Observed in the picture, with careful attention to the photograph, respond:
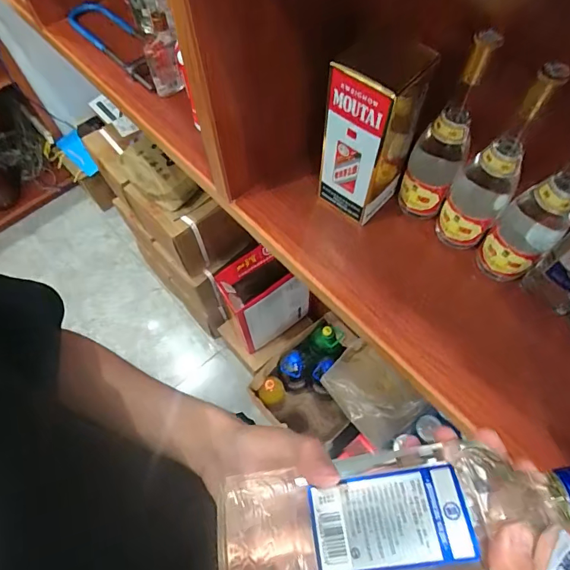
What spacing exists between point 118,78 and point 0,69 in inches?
42.23

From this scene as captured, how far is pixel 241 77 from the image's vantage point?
565 millimetres

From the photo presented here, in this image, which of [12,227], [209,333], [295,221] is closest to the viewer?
[295,221]

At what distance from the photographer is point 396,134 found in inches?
22.69

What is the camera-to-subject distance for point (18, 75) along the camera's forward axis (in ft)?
5.155

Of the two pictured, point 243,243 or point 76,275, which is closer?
point 243,243

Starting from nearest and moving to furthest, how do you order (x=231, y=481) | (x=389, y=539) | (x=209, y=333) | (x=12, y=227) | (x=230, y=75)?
(x=389, y=539) → (x=231, y=481) → (x=230, y=75) → (x=209, y=333) → (x=12, y=227)

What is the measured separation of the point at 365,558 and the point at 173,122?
2.486ft

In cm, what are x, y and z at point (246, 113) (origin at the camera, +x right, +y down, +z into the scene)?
(-5.7, -25.5, 60.9)

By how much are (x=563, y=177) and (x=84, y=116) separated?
181.8 cm

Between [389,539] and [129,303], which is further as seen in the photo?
[129,303]

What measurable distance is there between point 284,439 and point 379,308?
34.6 centimetres

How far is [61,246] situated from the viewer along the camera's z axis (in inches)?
72.17

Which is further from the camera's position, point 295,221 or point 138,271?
point 138,271

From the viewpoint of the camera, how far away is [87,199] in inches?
79.30

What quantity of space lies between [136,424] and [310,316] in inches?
45.44

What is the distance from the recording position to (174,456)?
0.331 m

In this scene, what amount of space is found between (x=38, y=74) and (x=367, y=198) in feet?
5.422

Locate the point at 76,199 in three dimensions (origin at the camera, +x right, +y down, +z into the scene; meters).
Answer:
(-1.026, -0.422, 2.019)

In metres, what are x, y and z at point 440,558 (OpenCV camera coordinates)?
(0.082, 0.145, 0.218)

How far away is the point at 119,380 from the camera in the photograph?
38.1 cm

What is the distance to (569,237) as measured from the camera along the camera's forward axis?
0.475 m

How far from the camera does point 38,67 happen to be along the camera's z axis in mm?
1598
